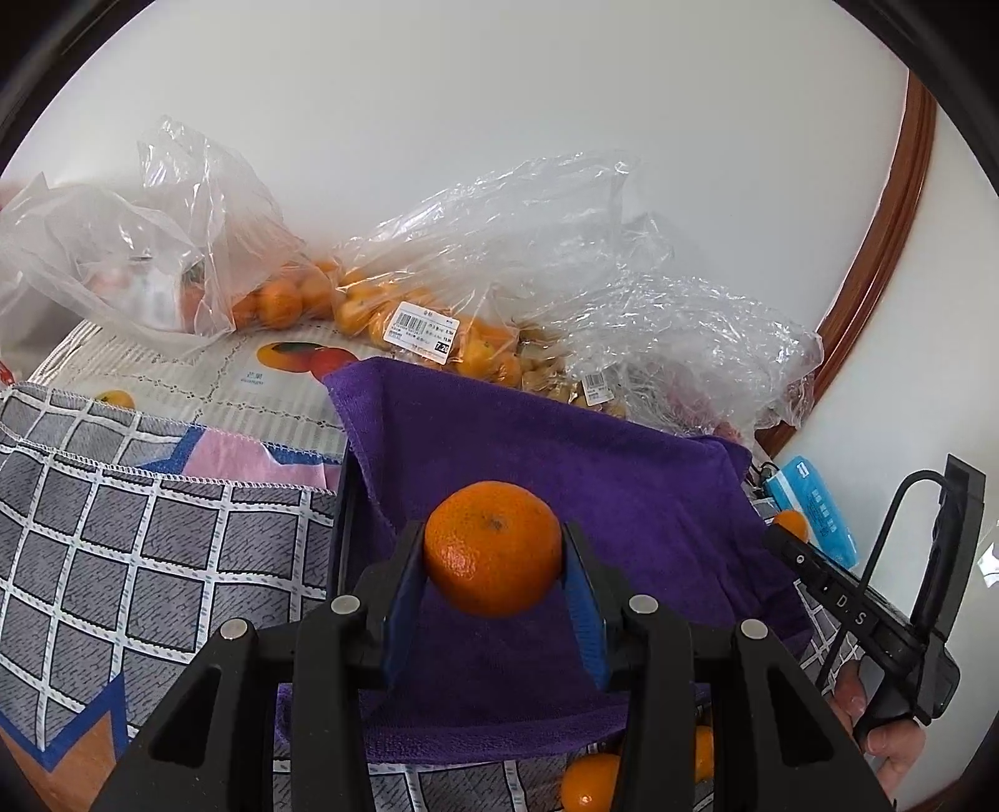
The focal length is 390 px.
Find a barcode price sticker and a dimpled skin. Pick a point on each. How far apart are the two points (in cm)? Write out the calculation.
Barcode price sticker: at (421, 331), depth ≈ 29.2 cm
Dimpled skin: at (491, 539), depth ≈ 9.9 cm
Gap across the image ≈ 12.3 cm
Depth gap = 29.2 - 9.9 = 19.3 cm
Straight-line distance = sqrt(gap across the image^2 + depth gap^2) = sqrt(12.3^2 + 19.3^2) = 22.9 cm
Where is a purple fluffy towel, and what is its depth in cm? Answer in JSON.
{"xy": [660, 506], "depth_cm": 28.0}
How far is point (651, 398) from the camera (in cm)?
33.7
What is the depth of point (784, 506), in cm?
35.0
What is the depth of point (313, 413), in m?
0.22
